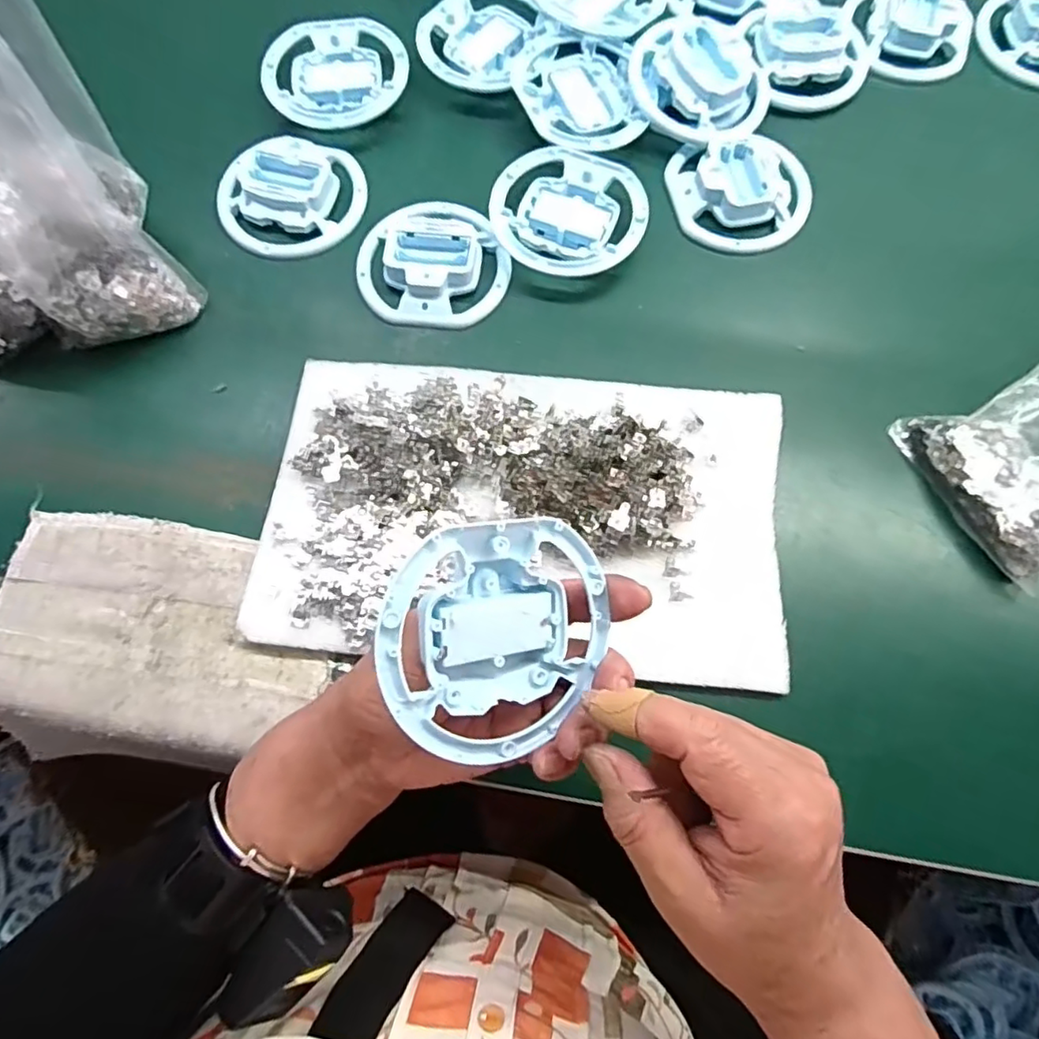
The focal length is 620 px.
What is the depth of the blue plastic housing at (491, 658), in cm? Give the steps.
Edge pixels: (491, 522), (491, 770)
Actual span ≈ 10.5 cm
Apparent span = 770 - 522 = 248 px
Depth = focal length * actual span / apparent span = 620 * 10.5 / 248 = 26.2 cm
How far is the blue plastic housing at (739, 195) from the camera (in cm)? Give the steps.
Edge pixels: (665, 188), (812, 188)
Actual span ≈ 10.4 cm
Apparent span = 812 - 665 = 147 px
Depth = focal length * actual span / apparent span = 620 * 10.4 / 147 = 43.9 cm
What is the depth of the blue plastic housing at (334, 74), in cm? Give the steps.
Edge pixels: (259, 74), (409, 74)
Actual span ≈ 11.1 cm
Apparent span = 409 - 259 = 150 px
Depth = focal length * actual span / apparent span = 620 * 11.1 / 150 = 45.9 cm
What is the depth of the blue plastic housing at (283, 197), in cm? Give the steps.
Edge pixels: (216, 195), (368, 195)
Actual span ≈ 10.7 cm
Apparent span = 368 - 216 = 152 px
Depth = focal length * actual span / apparent span = 620 * 10.7 / 152 = 43.6 cm
